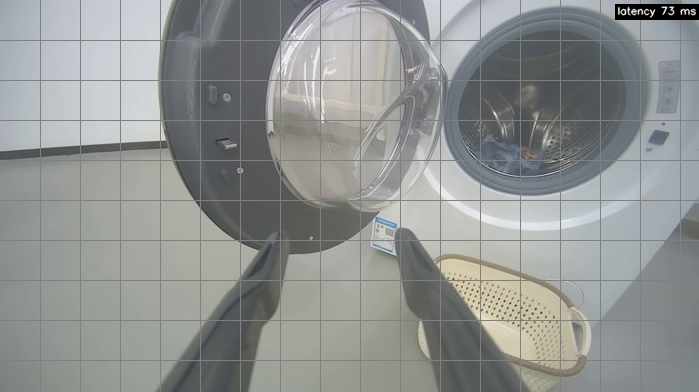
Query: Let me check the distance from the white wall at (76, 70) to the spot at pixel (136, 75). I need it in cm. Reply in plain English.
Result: The Euclidean distance from the white wall at (76, 70) to the spot at pixel (136, 75) measures 29 centimeters.
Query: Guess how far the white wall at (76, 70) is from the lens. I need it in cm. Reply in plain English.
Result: The estimated depth of the white wall at (76, 70) from the camera is 124 centimeters.
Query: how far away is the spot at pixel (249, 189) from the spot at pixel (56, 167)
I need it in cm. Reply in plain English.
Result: A straight line from the spot at pixel (56, 167) to the spot at pixel (249, 189) would be 171 centimeters long.
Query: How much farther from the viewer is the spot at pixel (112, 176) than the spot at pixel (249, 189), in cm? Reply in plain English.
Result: From the viewpoint, the spot at pixel (112, 176) is farther than the spot at pixel (249, 189) by approximately 89 centimeters.
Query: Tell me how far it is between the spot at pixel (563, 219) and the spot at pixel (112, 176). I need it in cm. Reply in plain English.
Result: The segment joining the spot at pixel (563, 219) and the spot at pixel (112, 176) has a length of 168 centimeters.
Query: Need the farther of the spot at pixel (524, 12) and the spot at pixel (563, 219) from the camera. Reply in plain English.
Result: Of the pair the spot at pixel (524, 12) and the spot at pixel (563, 219), the one farther out is the spot at pixel (563, 219).
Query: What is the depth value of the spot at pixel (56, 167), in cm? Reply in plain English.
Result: In this image, the depth of the spot at pixel (56, 167) is roughly 128 centimeters.
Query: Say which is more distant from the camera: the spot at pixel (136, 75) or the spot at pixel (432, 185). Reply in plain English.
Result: In terms of distance to the camera, between the spot at pixel (136, 75) and the spot at pixel (432, 185) the larger belongs to the spot at pixel (136, 75).
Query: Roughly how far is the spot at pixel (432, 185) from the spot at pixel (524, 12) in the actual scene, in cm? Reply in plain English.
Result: Going straight from the spot at pixel (432, 185) to the spot at pixel (524, 12) covers 36 centimeters.
